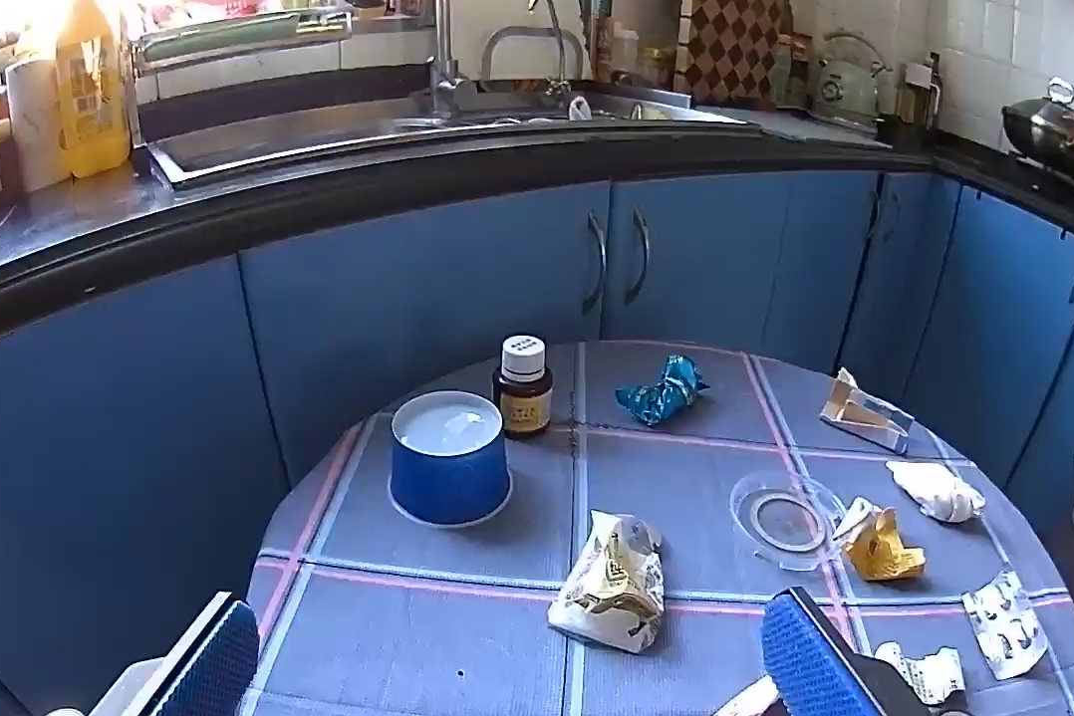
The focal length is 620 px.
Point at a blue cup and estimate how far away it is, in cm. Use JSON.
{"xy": [449, 458], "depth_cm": 36.4}
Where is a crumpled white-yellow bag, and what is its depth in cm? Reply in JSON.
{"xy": [612, 586], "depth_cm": 31.6}
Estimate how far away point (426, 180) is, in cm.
47.3
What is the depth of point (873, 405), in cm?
47.2
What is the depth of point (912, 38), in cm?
122.6
